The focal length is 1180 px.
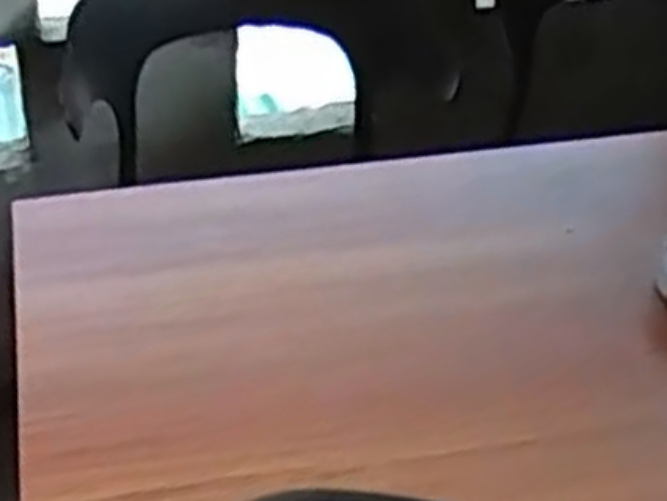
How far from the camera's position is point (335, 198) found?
1122mm

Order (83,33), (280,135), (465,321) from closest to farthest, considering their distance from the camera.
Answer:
(465,321), (83,33), (280,135)

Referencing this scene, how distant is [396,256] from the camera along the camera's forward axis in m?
1.061

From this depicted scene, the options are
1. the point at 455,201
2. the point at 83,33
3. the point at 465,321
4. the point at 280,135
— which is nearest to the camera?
the point at 465,321

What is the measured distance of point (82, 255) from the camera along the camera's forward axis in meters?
1.055

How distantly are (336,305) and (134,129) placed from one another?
0.791 meters

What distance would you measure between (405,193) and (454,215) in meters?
0.053

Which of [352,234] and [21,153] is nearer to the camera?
[352,234]

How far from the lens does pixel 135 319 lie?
39.16 inches

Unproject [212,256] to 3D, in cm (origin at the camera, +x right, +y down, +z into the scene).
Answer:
(-11.0, 0.6, 106.8)

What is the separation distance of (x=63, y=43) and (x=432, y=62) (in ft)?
1.809

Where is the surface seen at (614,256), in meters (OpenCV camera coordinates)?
(0.257, 0.006, 1.074)

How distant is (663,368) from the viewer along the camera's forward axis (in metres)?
0.997

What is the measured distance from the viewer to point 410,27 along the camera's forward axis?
5.756 feet

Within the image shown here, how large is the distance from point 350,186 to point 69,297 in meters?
0.290

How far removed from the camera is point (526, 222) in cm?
109.4

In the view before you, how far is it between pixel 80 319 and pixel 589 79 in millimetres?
1110

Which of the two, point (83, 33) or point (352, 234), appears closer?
point (352, 234)

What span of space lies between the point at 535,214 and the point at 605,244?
0.069 meters

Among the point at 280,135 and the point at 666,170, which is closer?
the point at 666,170

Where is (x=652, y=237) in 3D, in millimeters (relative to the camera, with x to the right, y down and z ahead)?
(295, -12, 1089)

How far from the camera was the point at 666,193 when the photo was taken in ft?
3.730

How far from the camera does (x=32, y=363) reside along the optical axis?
3.126 ft
